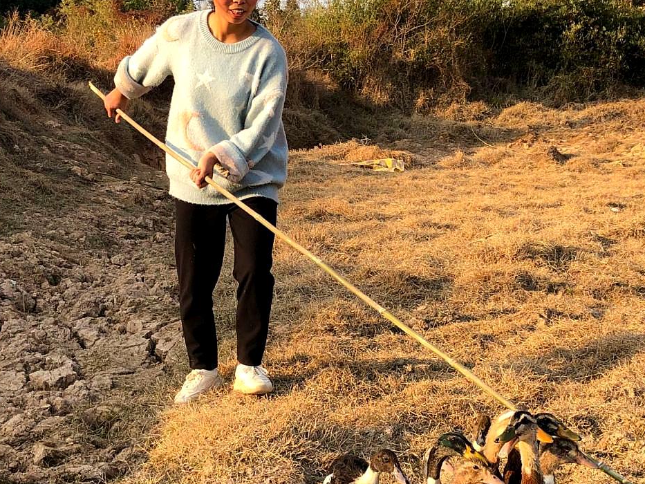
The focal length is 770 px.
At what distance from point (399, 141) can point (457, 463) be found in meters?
11.9

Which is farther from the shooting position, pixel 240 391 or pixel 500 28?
pixel 500 28

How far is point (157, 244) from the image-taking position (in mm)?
6638

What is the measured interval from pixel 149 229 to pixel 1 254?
1.74m

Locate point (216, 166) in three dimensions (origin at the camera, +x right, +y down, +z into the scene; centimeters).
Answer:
(-41, -29, 301)

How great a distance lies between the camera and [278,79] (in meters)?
3.13

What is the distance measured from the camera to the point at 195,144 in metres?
3.11

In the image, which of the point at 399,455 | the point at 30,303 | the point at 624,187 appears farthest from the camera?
the point at 624,187

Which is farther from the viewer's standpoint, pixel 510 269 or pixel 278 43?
pixel 510 269

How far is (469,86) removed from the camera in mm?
16332

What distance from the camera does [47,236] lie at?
20.2 feet

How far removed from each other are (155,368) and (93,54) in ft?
29.1

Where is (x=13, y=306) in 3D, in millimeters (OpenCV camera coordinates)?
(-1961, 412, 4843)

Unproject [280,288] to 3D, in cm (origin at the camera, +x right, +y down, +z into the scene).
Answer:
(-28, 31, 511)

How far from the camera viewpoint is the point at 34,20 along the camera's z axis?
13.5 m

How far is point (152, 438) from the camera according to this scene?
317 cm

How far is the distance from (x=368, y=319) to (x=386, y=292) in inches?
22.0

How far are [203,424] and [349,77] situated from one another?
43.6 ft

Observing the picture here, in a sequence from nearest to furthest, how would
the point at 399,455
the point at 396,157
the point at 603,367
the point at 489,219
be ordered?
the point at 399,455
the point at 603,367
the point at 489,219
the point at 396,157

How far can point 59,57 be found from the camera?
1081 centimetres

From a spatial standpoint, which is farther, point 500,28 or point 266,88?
point 500,28

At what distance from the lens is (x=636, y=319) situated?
4.37 m

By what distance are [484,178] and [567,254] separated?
159 inches
